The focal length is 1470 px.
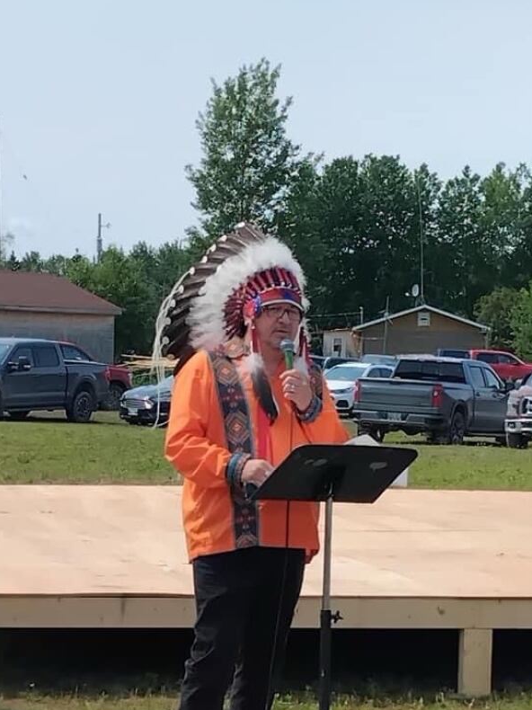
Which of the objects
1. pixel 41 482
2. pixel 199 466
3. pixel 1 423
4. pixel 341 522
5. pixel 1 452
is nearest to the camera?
pixel 199 466

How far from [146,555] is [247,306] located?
9.00 ft

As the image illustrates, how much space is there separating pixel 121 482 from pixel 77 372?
11435 mm

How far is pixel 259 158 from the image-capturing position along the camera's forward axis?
61662 millimetres

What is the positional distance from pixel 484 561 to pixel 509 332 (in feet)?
215

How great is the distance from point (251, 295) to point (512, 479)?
1069cm

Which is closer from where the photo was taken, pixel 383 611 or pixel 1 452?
pixel 383 611

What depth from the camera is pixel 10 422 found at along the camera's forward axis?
73.5ft

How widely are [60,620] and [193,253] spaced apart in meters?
56.4

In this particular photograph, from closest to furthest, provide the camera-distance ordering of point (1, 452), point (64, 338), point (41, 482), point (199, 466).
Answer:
point (199, 466), point (41, 482), point (1, 452), point (64, 338)

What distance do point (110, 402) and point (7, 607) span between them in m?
22.6

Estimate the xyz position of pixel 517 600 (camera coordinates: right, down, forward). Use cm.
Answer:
(103, 101, 600)

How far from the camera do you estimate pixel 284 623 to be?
445cm

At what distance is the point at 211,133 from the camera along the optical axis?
61.7 m

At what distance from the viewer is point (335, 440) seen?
446 centimetres

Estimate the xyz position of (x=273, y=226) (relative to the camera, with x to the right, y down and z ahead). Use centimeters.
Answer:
(32, -533, 6090)

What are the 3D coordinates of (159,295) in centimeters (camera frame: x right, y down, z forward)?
(-438, -246, 6067)

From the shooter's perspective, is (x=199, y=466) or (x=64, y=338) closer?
(x=199, y=466)

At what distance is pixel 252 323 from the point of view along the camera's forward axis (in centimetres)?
439

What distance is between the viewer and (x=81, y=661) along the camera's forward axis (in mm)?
6588

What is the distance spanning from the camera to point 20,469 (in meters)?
14.3

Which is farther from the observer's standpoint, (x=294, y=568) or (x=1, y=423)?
(x=1, y=423)

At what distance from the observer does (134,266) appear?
206 feet
